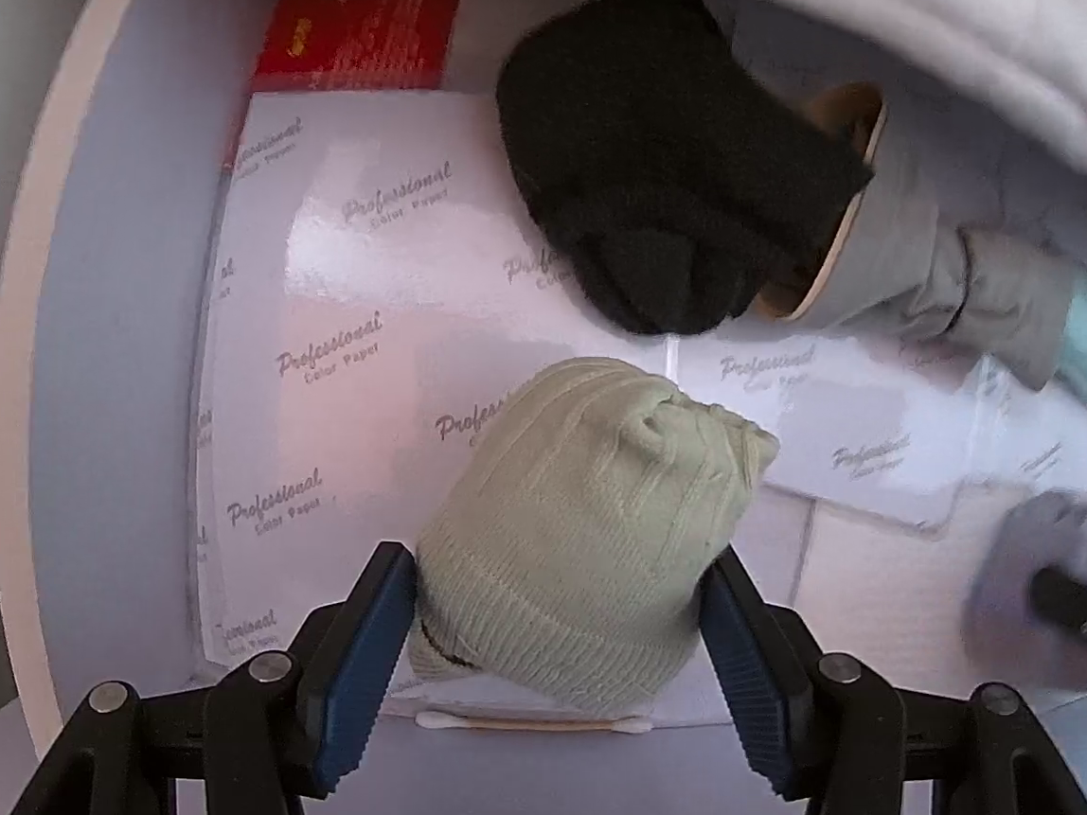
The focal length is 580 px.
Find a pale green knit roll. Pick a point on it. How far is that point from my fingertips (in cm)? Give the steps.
Where the fingertips would meet: at (555, 539), depth ≈ 13.1 cm
Pale green knit roll: at (585, 541), depth ≈ 10.8 cm
Forward = object depth − fingertip depth = 10.8 − 13.1 = -2.3 cm
Right of the fingertips ≈ 0.6 cm
Down from the fingertips ≈ -0.6 cm
Distance = √(forward² + right² + down²) = √((-2.3)² + 0.6² + (-0.6)²) = 2.5 cm
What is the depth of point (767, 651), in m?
0.079
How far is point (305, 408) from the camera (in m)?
0.172
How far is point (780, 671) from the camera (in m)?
0.074
